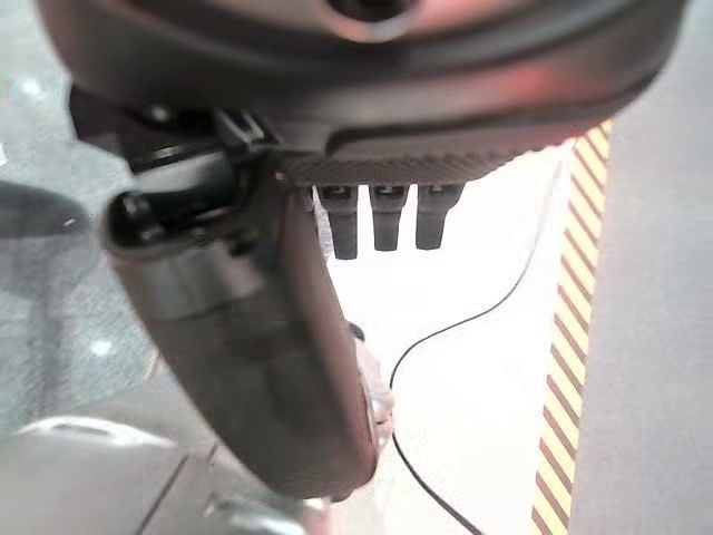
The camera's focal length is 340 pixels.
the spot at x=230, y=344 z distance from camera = 6.7 centimeters.
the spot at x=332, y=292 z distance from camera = 8.1 centimeters.
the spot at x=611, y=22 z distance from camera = 4.4 centimeters.
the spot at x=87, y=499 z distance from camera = 9.7 centimeters.
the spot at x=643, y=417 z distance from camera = 59.2 centimeters.
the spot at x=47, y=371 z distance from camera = 58.1 centimeters.
